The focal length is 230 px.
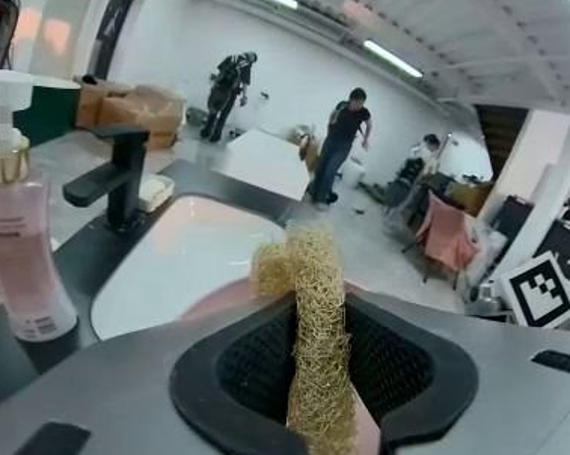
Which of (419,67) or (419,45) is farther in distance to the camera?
(419,67)

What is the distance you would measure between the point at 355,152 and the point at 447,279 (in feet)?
10.968

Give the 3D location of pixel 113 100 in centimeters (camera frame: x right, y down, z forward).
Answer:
(-192.9, -127.9, 199.1)

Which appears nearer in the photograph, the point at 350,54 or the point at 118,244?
the point at 118,244

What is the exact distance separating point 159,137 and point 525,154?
5138mm

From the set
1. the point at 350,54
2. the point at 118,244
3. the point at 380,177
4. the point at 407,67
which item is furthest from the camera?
the point at 380,177

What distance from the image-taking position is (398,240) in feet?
10.806

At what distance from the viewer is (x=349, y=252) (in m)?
2.547

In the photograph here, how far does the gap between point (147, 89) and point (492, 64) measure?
4.739 metres

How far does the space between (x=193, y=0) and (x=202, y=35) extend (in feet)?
2.613

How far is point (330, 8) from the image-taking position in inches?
106.09

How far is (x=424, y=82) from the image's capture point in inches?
149.57

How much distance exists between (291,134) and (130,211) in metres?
4.705

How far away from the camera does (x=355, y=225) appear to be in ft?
10.452

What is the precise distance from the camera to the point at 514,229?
7.017 feet

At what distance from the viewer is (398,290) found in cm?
224.0

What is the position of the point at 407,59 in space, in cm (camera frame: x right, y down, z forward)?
(216.8, -296.5, 300.7)

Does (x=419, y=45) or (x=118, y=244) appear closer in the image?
(x=118, y=244)

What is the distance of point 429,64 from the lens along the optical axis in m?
2.712

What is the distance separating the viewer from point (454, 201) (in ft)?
10.420

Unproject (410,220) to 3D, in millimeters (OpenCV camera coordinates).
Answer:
(2425, -66, 4049)

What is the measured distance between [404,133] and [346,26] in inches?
109.30

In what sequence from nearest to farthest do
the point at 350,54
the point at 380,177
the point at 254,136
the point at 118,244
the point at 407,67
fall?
the point at 118,244 → the point at 254,136 → the point at 407,67 → the point at 350,54 → the point at 380,177
